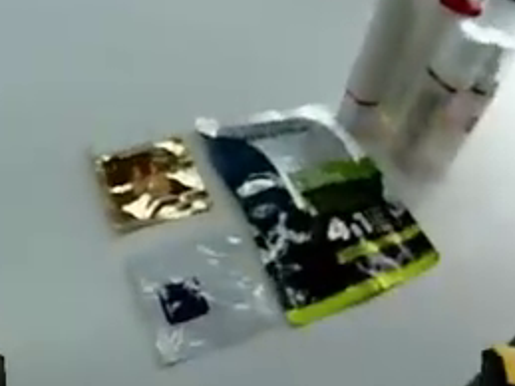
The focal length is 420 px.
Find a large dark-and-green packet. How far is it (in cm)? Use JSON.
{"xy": [335, 239], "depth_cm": 24.8}
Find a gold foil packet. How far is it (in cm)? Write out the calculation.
Location: (154, 184)
Edges: (107, 195), (197, 172)
Apparent size = sqrt((197 - 107)^2 + (195 - 172)^2) = 93 px
Real size: about 5.9 cm
Distance = focal length * real size / apparent size = 420 * 5.9 / 93 = 26.6 cm
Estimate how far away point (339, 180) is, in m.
0.281
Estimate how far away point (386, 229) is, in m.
0.260
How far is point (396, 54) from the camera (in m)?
0.268
